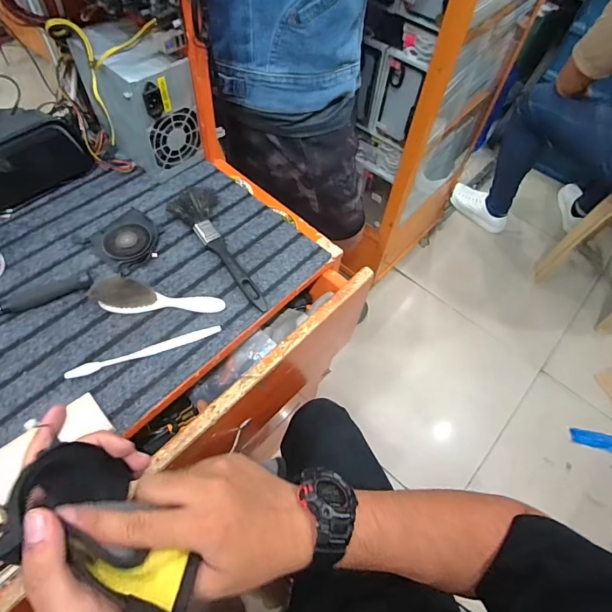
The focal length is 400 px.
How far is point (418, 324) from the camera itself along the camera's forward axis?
1.416 metres

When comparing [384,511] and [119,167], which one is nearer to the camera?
[384,511]

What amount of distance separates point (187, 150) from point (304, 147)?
200 millimetres

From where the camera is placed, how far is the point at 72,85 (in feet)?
1.898

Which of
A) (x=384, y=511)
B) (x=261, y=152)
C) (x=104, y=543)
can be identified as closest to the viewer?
(x=104, y=543)

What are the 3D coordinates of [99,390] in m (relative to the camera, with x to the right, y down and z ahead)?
(-0.218, 0.089, 0.425)

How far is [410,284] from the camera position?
1.494m

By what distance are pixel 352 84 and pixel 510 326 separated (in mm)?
1062

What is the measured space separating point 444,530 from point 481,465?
945 millimetres

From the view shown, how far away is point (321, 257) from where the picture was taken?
21.44 inches

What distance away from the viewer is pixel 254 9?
0.537 m

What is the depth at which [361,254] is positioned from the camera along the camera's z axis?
130.4cm

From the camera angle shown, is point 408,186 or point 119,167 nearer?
point 119,167

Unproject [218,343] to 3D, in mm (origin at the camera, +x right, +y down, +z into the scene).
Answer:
(-101, 43, 468)

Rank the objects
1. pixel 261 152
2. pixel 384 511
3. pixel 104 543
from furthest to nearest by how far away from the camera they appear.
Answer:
1. pixel 261 152
2. pixel 384 511
3. pixel 104 543

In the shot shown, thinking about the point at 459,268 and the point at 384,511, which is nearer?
the point at 384,511

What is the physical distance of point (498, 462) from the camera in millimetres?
1162

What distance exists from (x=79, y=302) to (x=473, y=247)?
1.466 meters

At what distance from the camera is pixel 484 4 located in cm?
74.2

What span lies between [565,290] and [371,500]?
5.006 feet

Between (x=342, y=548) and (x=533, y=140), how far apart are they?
1.527 metres

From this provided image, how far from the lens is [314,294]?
610mm

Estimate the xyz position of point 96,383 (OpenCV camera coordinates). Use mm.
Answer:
(-223, 83, 430)
